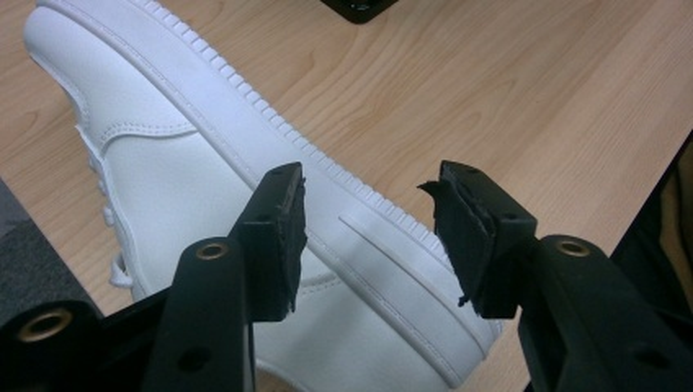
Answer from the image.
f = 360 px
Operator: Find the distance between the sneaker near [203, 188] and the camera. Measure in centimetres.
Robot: approximately 15.2 centimetres
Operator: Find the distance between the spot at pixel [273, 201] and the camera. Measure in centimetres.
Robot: approximately 8.6 centimetres
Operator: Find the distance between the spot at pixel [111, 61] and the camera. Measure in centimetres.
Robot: approximately 15.1 centimetres
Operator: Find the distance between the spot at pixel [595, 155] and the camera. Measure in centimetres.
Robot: approximately 25.9 centimetres
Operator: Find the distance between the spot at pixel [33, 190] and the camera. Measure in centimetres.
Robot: approximately 22.3 centimetres
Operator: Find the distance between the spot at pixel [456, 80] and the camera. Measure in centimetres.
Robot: approximately 28.1 centimetres
